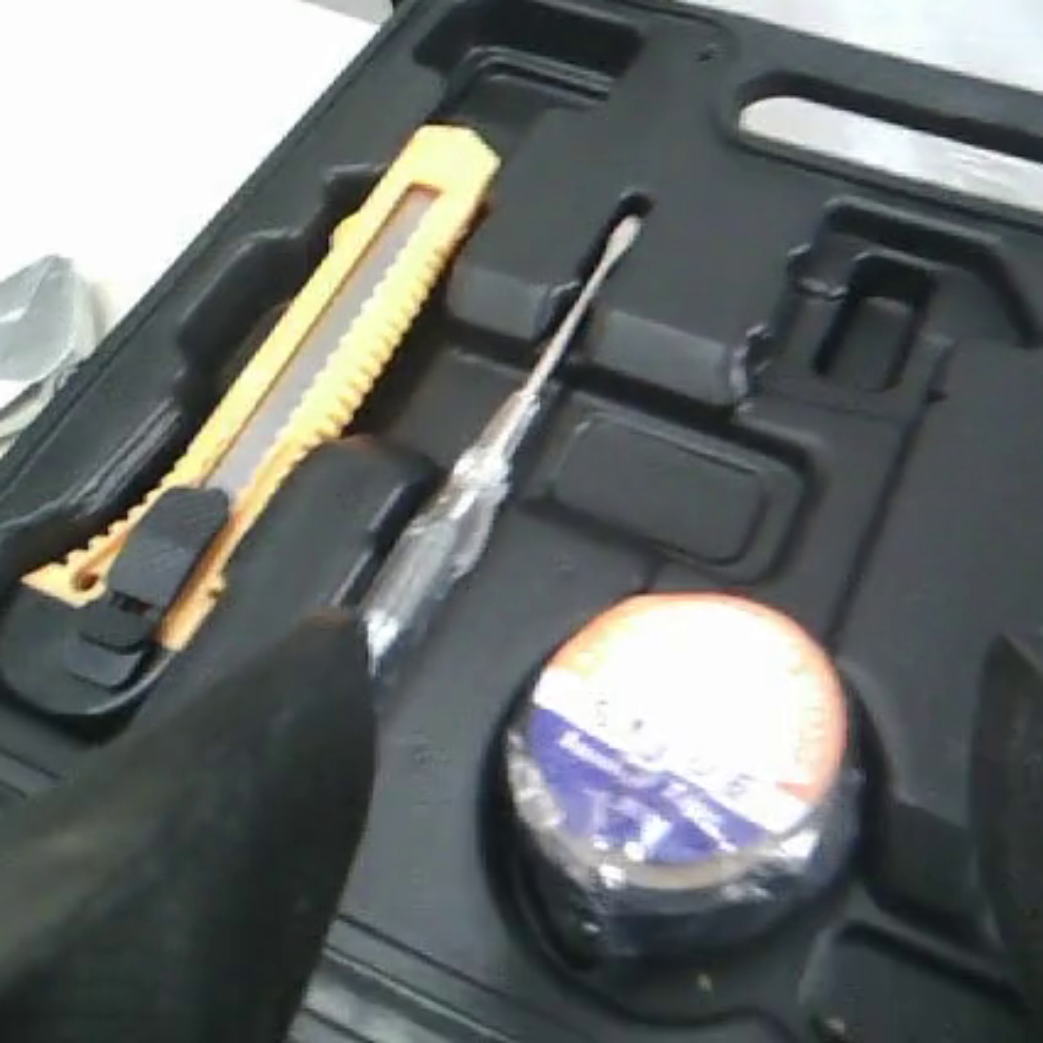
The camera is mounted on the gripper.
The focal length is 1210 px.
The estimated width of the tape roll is 51 millimeters.
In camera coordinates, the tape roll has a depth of 176 millimeters.
